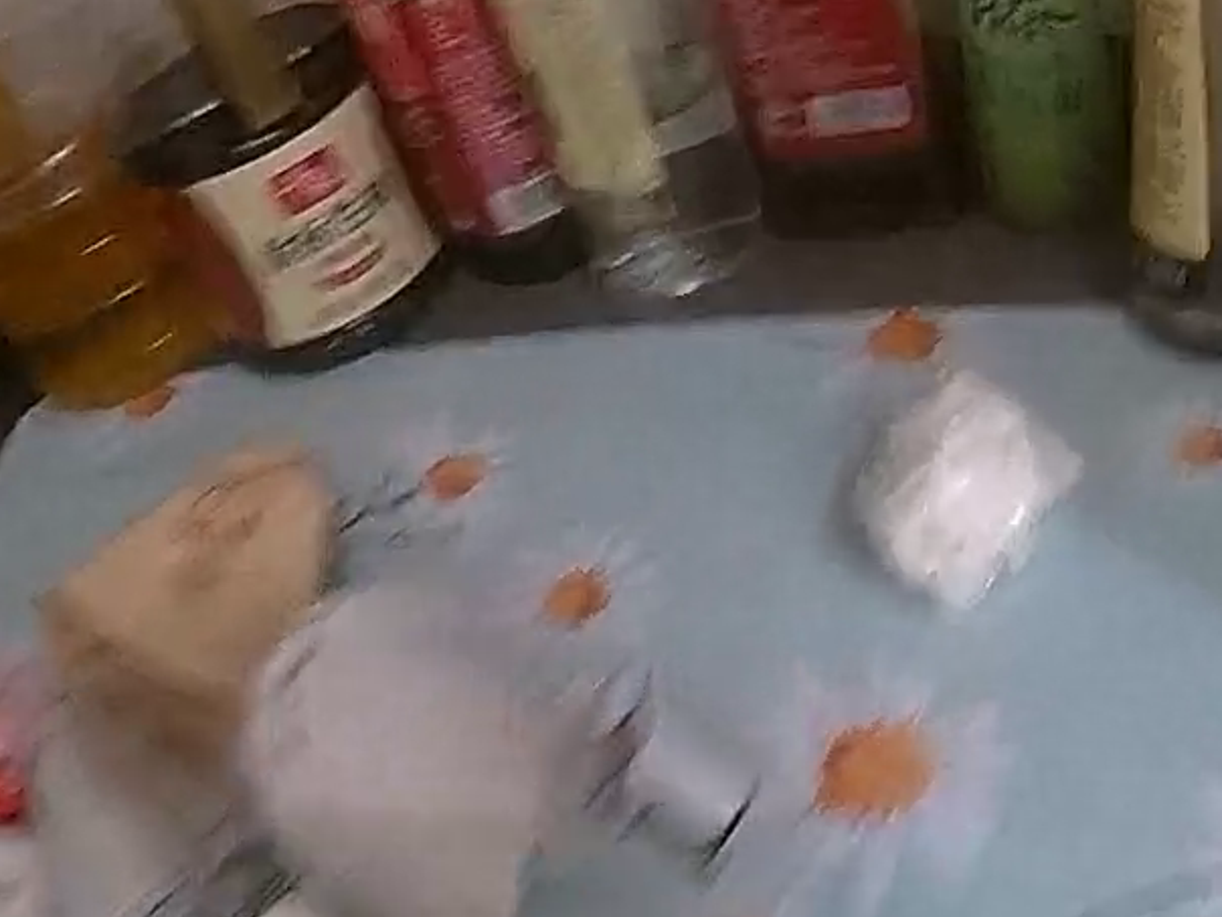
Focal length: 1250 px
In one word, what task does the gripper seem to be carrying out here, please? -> Tidying
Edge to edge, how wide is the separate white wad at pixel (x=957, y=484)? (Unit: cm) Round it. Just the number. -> 5
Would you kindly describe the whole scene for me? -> A light blue surface with pale, orange-centred flowers holds a crumpled white item on the right and some blurry tan, white and grey items on the left and in the foreground. Along the back stands a row of bottles, tubes and other containers in amber, dark, red, cream and green. The picture is quite blurred, so many of the details are hard to make out.
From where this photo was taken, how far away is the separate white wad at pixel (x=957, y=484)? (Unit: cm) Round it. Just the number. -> 29
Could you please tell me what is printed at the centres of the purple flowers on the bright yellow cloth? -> The cloth is light blue, and its pale flowers have orange centres.
